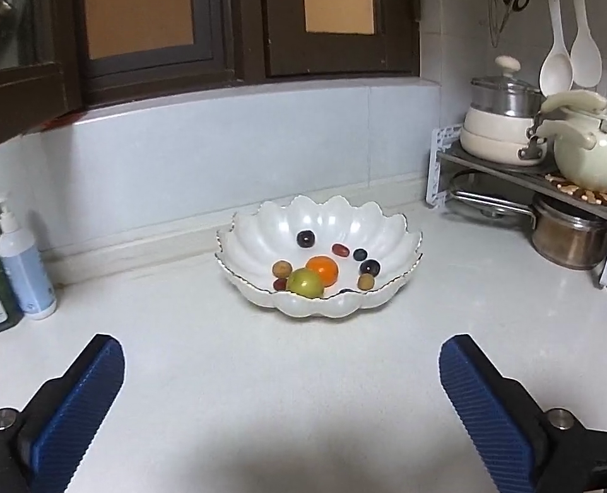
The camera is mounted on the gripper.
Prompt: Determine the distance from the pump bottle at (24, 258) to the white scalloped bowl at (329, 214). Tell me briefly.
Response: About 47.4 centimeters, straight-line.

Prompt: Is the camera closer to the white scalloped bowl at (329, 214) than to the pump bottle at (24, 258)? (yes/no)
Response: no

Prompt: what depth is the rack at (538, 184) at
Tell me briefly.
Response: Maybe 54.5 centimeters.

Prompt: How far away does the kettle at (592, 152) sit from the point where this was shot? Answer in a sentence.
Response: I'd say 46.3 centimeters.

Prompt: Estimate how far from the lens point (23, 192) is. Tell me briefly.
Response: 46.4 centimeters from the camera.

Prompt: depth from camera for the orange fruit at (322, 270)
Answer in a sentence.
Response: It's roughly 51.4 centimeters from the lens.

